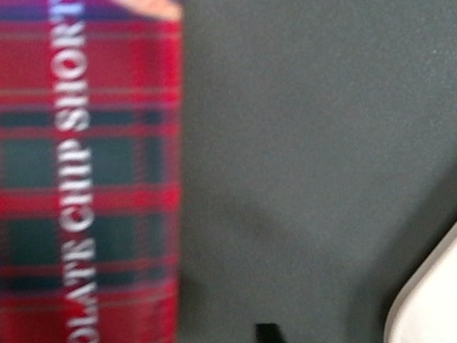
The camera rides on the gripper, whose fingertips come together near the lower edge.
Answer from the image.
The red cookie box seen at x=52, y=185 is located 0.093 m from the end effector's fingertips.
